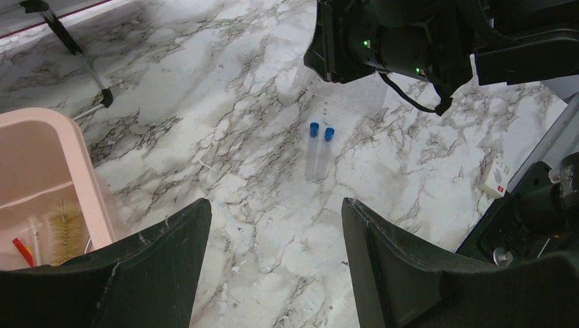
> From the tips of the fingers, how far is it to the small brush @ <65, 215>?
I'd put it at 30.2 cm.
